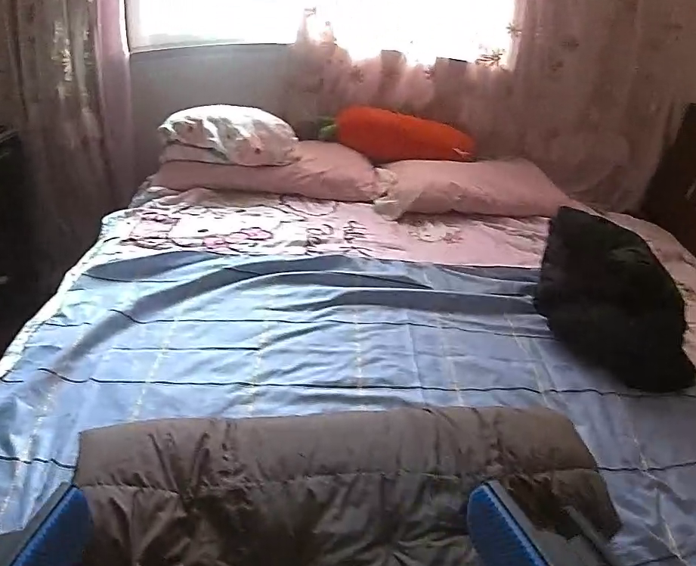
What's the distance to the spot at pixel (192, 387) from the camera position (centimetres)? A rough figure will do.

63 cm

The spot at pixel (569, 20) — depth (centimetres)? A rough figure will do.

139 cm

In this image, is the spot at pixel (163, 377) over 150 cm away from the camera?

no

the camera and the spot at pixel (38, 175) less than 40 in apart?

no

